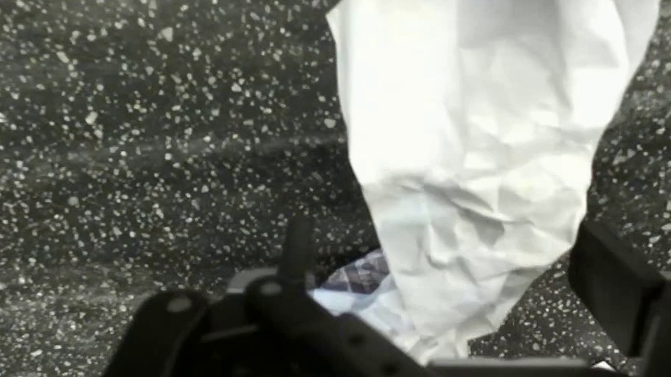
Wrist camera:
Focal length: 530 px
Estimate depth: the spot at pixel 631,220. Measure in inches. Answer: 7 in, roughly.
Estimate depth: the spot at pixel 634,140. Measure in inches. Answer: 7 in, roughly.
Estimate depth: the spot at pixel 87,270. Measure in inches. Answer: 9 in, roughly.
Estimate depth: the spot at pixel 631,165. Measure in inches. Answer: 7 in, roughly.
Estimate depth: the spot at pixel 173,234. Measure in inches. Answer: 8 in, roughly.
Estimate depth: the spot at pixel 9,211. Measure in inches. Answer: 8 in, roughly.
